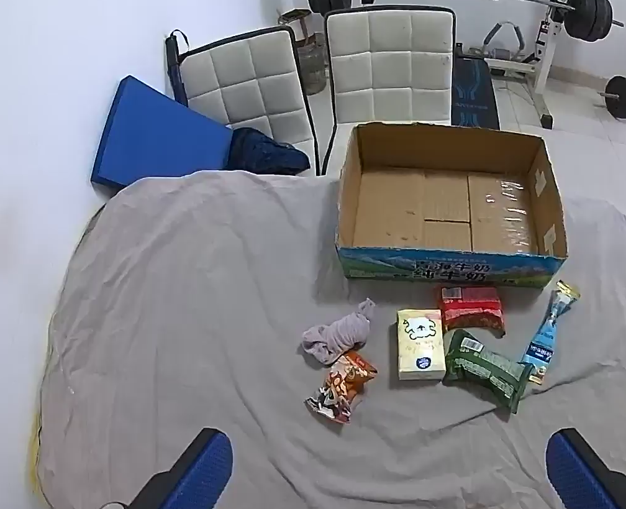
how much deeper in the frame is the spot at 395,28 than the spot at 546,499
roughly 24.0 inches
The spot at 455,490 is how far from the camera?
roughly 14.8 inches
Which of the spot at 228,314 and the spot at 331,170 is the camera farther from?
the spot at 331,170
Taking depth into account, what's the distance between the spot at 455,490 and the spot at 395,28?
roughly 43.8 inches
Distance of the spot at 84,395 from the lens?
roughly 21.7 inches
